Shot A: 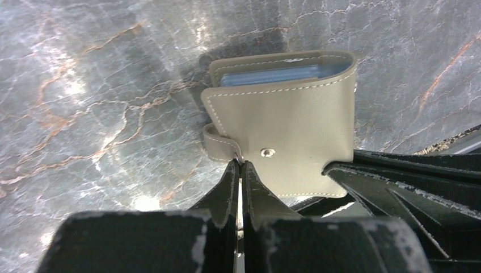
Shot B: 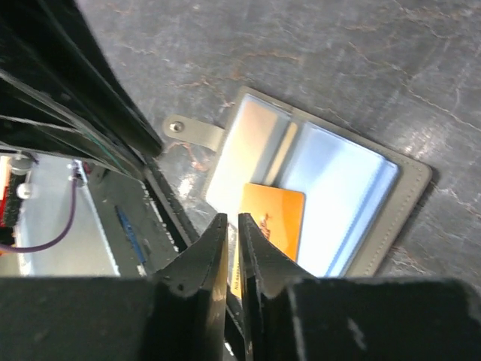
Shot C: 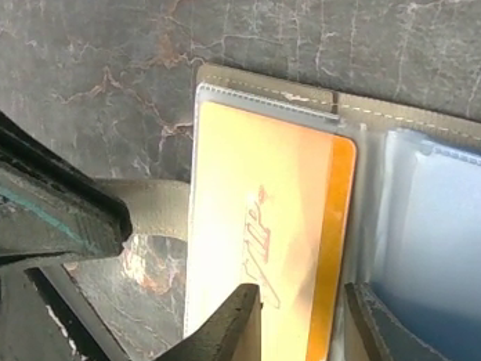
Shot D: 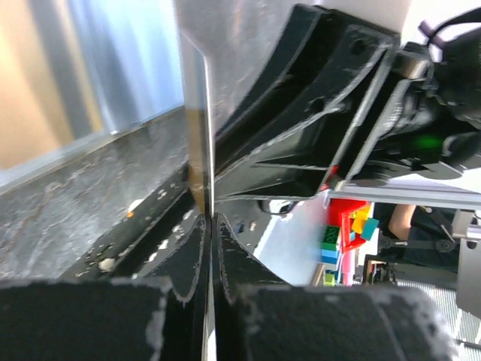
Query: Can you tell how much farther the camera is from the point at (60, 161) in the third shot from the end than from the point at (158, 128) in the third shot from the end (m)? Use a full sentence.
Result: The depth of the point at (60, 161) in the third shot from the end exceeds that of the point at (158, 128) in the third shot from the end by 0.263 meters.
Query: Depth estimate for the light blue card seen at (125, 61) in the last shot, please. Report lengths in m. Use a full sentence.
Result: The light blue card seen at (125, 61) in the last shot lies at roughly 0.163 meters from the camera.
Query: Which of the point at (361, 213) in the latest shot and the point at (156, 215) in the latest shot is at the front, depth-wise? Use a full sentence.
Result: Measured from the camera, the closer of the point at (361, 213) in the latest shot and the point at (156, 215) in the latest shot is the point at (156, 215) in the latest shot.
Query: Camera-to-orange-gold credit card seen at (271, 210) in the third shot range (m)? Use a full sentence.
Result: The orange-gold credit card seen at (271, 210) in the third shot appears at a camera distance of 0.163 meters.
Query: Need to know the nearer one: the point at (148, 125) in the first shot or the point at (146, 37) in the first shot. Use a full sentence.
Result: Between the point at (146, 37) in the first shot and the point at (148, 125) in the first shot, the nearer to the camera turns out to be the point at (146, 37) in the first shot.
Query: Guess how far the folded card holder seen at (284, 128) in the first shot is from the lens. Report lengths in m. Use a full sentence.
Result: The folded card holder seen at (284, 128) in the first shot is at a depth of 0.136 meters.
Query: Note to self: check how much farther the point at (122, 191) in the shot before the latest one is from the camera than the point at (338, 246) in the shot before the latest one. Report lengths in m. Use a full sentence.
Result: The point at (122, 191) in the shot before the latest one sits deeper in the scene than the point at (338, 246) in the shot before the latest one, by 0.103 meters.
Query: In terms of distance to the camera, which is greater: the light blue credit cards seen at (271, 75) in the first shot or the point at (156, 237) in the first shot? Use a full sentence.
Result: In terms of distance to the camera, between the light blue credit cards seen at (271, 75) in the first shot and the point at (156, 237) in the first shot the larger belongs to the light blue credit cards seen at (271, 75) in the first shot.
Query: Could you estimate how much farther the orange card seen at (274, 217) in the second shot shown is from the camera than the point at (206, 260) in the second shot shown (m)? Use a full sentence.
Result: Measured from the camera, the orange card seen at (274, 217) in the second shot shown sits behind the point at (206, 260) in the second shot shown by 0.135 meters.
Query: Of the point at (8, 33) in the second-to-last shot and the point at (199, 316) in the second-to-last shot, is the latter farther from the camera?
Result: No.
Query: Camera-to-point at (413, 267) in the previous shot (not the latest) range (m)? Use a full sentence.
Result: Along the camera's viewing axis, the point at (413, 267) in the previous shot (not the latest) is 0.128 meters out.
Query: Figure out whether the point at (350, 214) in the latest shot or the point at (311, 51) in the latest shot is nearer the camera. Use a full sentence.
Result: Weighing the point at (311, 51) in the latest shot against the point at (350, 214) in the latest shot for camera distance, the nearer is the point at (311, 51) in the latest shot.
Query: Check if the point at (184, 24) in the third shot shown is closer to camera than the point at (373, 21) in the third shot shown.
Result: No.
